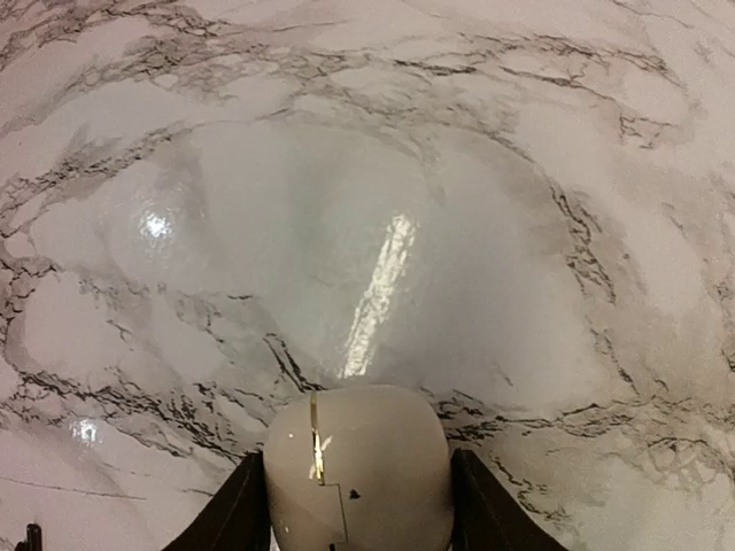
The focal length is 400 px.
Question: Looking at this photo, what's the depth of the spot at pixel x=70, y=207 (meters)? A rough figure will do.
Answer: 0.14

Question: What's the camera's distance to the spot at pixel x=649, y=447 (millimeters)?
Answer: 99

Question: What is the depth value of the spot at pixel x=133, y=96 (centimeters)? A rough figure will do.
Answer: 15

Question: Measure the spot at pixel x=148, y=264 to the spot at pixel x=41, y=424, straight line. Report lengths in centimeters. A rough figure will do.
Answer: 9

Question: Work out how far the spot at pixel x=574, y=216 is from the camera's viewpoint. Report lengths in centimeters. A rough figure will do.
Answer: 12

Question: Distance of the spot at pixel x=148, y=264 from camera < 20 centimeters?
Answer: yep

